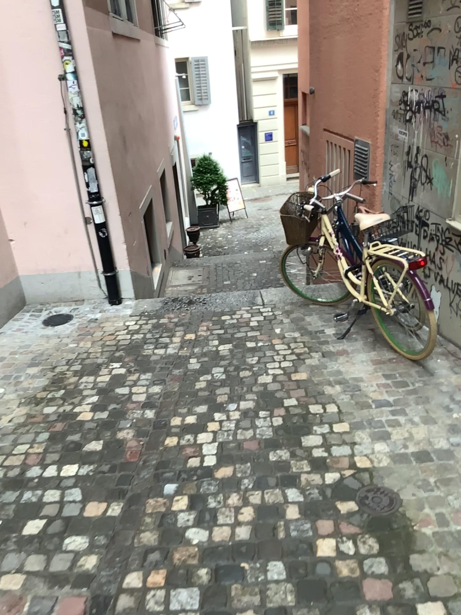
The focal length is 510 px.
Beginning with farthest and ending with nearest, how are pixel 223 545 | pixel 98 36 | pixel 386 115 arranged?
pixel 98 36 → pixel 386 115 → pixel 223 545

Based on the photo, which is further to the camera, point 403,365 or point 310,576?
point 403,365

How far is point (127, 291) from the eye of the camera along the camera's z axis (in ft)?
16.3

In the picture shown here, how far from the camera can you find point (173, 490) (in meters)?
2.38

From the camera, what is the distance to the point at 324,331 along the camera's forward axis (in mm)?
3959

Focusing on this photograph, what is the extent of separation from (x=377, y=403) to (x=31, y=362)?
2.50 meters

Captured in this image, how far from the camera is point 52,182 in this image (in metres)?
4.55

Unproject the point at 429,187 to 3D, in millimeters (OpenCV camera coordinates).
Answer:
(1438, -813, 3654)

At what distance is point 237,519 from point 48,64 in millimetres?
3798

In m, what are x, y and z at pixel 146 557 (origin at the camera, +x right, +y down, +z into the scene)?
(-0.33, 1.02, 2.03)

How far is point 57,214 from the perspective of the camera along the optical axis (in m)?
4.67

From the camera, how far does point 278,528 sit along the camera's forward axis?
2.09 metres

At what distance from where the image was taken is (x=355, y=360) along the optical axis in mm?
3457

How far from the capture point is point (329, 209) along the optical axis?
13.7 ft

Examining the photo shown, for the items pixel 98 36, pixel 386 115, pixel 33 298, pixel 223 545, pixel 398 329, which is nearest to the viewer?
pixel 223 545

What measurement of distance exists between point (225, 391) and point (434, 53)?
2.60 m

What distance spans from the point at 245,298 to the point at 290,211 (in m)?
1.00

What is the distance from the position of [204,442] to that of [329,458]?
0.66 metres

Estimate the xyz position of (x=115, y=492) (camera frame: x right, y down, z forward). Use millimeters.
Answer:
(-538, 902, 2396)

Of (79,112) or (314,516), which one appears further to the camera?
(79,112)

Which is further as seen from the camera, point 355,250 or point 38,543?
point 355,250

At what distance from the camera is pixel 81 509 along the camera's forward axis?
2.30 metres

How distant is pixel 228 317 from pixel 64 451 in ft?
6.72
